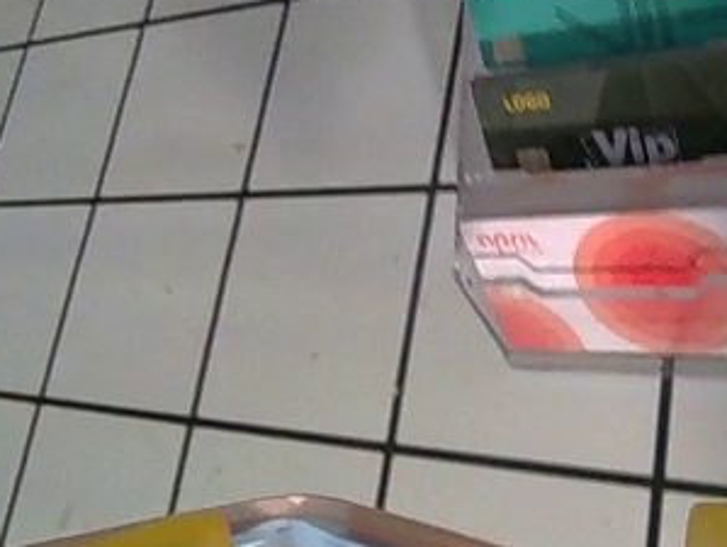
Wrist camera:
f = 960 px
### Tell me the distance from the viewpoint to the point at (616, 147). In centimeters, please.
28.6 centimeters.

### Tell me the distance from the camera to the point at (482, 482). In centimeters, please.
32.7 centimeters.

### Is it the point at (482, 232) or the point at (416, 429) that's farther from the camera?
The point at (416, 429).

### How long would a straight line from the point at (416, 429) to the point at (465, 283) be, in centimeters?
7.0 centimeters.

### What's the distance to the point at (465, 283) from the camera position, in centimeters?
30.4 centimeters.

